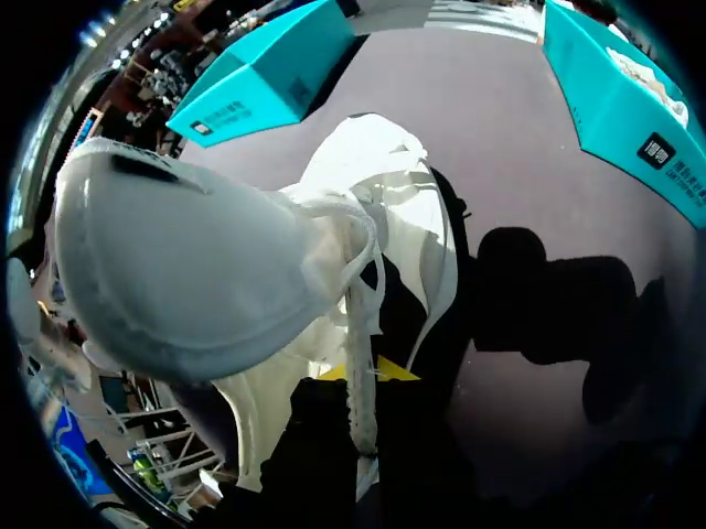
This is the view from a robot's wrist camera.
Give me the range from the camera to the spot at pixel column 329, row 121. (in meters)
0.290 meters

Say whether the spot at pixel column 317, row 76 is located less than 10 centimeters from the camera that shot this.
no

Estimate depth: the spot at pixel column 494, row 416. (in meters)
0.167 meters

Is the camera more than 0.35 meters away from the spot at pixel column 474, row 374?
no

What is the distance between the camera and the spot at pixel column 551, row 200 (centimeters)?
17.9 centimeters

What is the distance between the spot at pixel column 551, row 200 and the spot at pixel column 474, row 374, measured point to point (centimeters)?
19.2 centimeters

